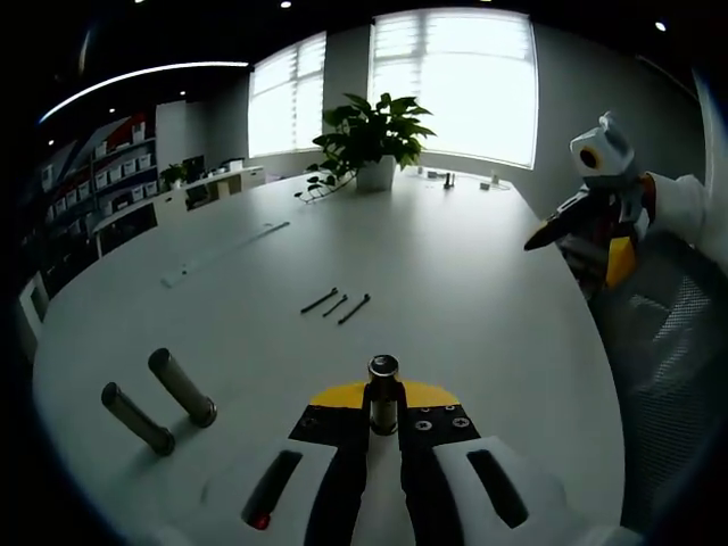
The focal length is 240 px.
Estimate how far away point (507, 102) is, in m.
1.57
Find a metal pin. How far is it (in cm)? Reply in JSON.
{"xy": [200, 408], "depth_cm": 11.5}
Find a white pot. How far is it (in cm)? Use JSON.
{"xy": [375, 176], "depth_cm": 75.7}
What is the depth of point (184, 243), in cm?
40.6
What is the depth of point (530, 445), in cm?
11.4
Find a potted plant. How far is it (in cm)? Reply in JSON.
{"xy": [375, 137], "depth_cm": 68.0}
